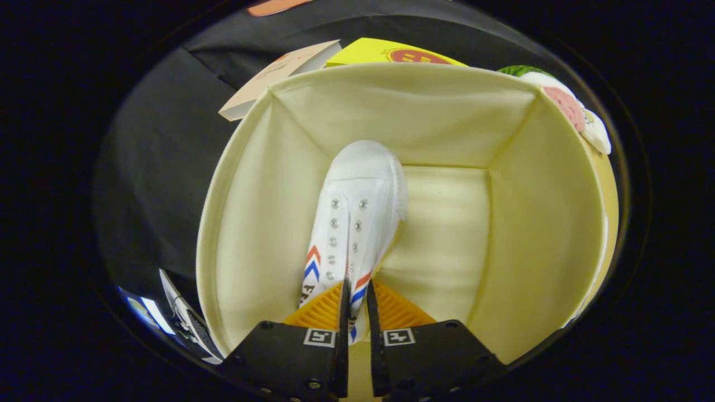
The spot at (x=449, y=236) is at a depth of 188 mm.
Of the box floor at (x=447, y=223) and the spot at (x=515, y=197), the more distant from the viewpoint is the box floor at (x=447, y=223).
The vector from the box floor at (x=447, y=223) to the spot at (x=449, y=236) has a length of 17 mm.
Of the two, the spot at (x=475, y=321) and the spot at (x=462, y=101), the farther is the spot at (x=475, y=321).
The distance between the lens and the spot at (x=420, y=211) is 203 mm.
The distance between the lens and the spot at (x=482, y=264) is 166 mm.
Relative to the camera, the spot at (x=469, y=280) sits at a depth of 164 mm.
